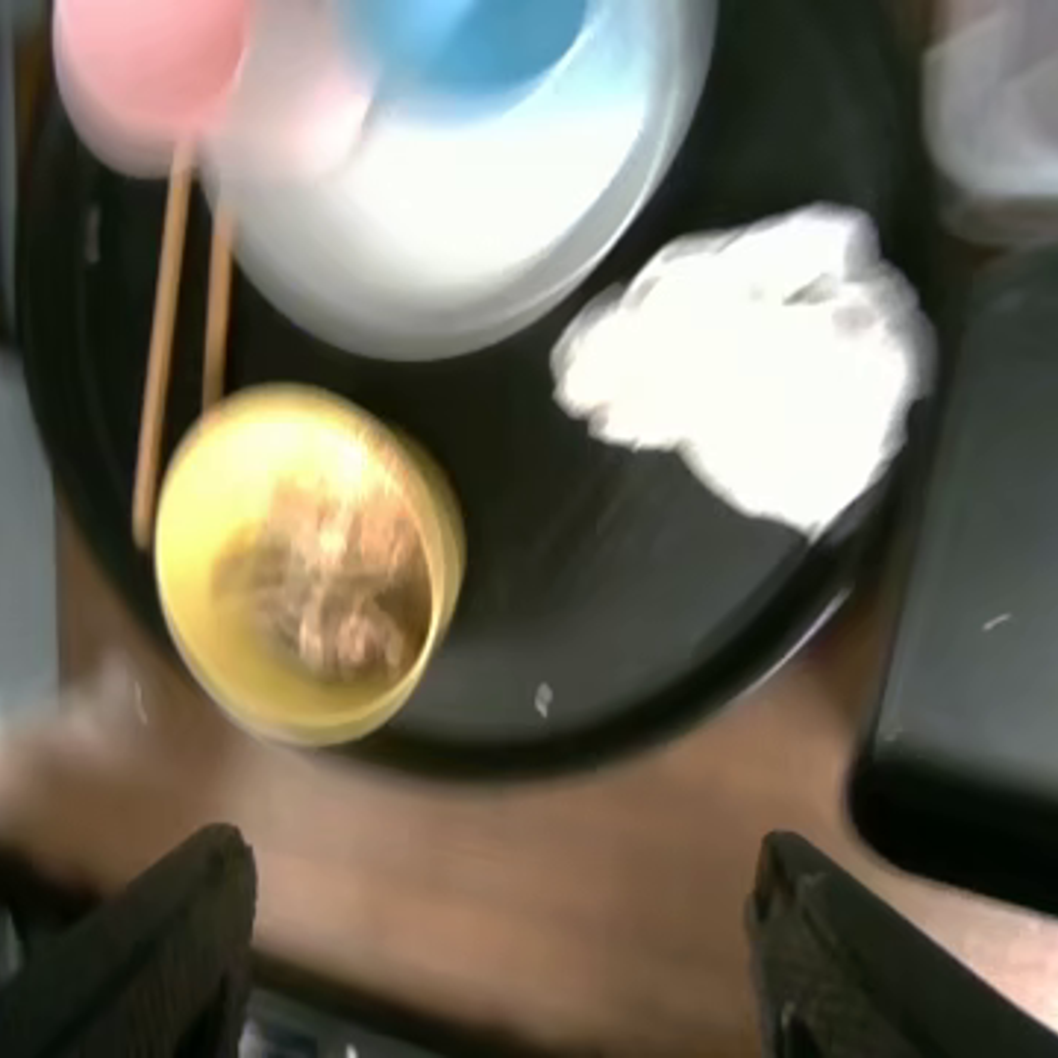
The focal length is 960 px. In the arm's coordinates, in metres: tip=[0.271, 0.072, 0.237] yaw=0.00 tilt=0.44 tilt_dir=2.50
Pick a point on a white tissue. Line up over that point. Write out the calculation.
White tissue: pixel (747, 362)
Spot straight below the gripper: (756, 519)
Offset right in the image ~ -0.003 m
Offset up in the image ~ 0.051 m
Image right, in the arm's axes = (cos(yaw), sin(yaw)) = (cos(0.00), sin(0.00)) = (1.000, 0.000)
Image up, in the arm's axes = (-sin(yaw), cos(yaw)) = (0.000, 1.000)
Move = offset right * image right + offset up * image up = -0.003 * (1.000, 0.000) + 0.051 * (0.000, 1.000) = (-0.003, 0.051) m
Goal = tip + move = (0.271, 0.072) + (-0.003, 0.051) = (0.268, 0.123) m
Length of the move = sqrt((-0.003)**2 + 0.051**2) = 0.051 m
Already lined up (within 0.02 m)? 0.051 >= 0.02, so no
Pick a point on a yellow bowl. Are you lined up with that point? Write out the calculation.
Yellow bowl: pixel (283, 430)
Spot straight below the gripper: (756, 519)
Offset right in the image ~ -0.163 m
Offset up in the image ~ 0.027 m
Image right, in the arm's axes = (cos(yaw), sin(yaw)) = (cos(0.00), sin(0.00)) = (1.000, 0.000)
Image up, in the arm's axes = (-sin(yaw), cos(yaw)) = (0.000, 1.000)
Move = offset right * image right + offset up * image up = -0.163 * (1.000, 0.000) + 0.027 * (0.000, 1.000) = (-0.163, 0.027) m
Goal = tip + move = (0.271, 0.072) + (-0.163, 0.027) = (0.108, 0.099) m
Length of the move = sqrt((-0.163)**2 + 0.027**2) = 0.165 m
Lined up (within 0.02 m)? 0.165 >= 0.02, so no
